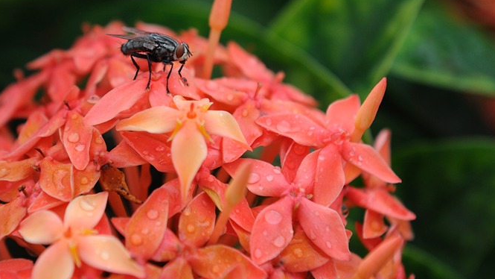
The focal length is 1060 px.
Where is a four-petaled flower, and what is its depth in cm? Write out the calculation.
Location: (187, 132)
Endpoints: (120, 121), (251, 147)
Size in pixels = sqrt((251 - 120)^2 + (147 - 121)^2) = 134 px
True size: about 1.5 cm
Depth = focal length * true size / size in pixels = 1060 * 1.5 / 134 = 11.9 cm
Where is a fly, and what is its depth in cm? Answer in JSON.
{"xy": [154, 51], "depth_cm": 12.9}
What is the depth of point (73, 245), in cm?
11.3
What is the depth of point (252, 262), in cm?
11.6
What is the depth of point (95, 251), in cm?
11.3
